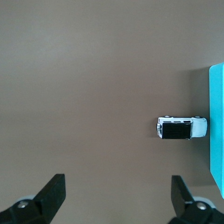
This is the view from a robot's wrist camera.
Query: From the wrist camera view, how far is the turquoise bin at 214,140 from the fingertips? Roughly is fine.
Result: 356 mm
